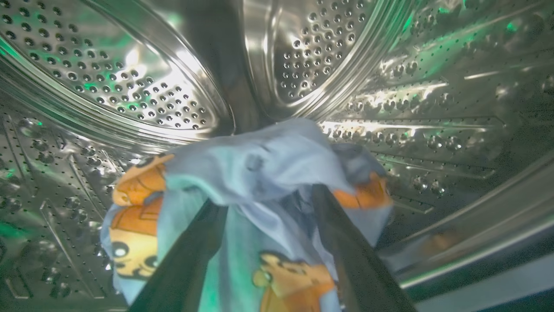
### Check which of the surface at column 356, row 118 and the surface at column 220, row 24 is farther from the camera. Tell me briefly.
The surface at column 356, row 118, by depth.

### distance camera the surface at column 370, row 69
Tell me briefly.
11.6 inches from the camera.

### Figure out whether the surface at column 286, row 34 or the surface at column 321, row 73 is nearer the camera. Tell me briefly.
The surface at column 286, row 34 sits closer.

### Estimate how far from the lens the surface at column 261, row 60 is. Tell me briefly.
Depth: 10.9 inches.

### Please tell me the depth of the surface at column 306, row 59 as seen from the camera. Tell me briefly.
The depth is 11.3 inches.

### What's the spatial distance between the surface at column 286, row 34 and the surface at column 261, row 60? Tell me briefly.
The distance is about 1.8 inches.

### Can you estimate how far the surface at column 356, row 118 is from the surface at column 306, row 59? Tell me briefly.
Just about 4.3 inches.

